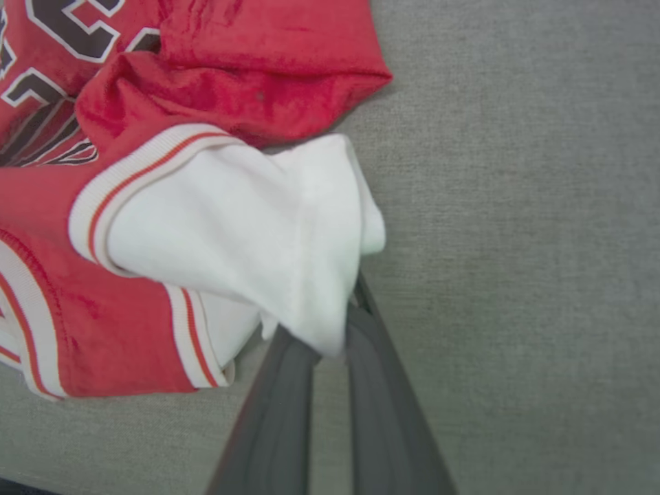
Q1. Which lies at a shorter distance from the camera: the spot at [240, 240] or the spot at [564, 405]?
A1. The spot at [240, 240].

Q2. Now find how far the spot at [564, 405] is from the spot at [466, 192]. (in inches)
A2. 3.8 inches.

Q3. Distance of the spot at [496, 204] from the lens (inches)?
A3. 5.7 inches.

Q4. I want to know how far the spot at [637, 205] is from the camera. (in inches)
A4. 5.4 inches.

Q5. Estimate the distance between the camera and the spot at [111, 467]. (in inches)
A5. 6.3 inches.

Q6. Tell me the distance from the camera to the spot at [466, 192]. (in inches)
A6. 5.8 inches.

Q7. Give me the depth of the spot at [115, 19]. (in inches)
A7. 6.4 inches.

